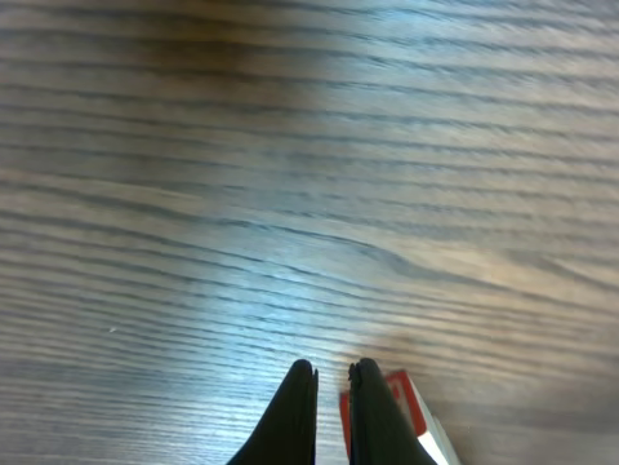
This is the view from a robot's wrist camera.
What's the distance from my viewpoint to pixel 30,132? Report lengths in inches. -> 4.6 inches
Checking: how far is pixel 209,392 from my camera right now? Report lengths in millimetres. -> 163 millimetres
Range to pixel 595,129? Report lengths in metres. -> 0.123 metres
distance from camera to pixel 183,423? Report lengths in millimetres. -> 170 millimetres
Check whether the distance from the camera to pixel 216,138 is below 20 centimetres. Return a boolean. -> true
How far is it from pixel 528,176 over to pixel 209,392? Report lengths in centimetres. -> 13.8 centimetres
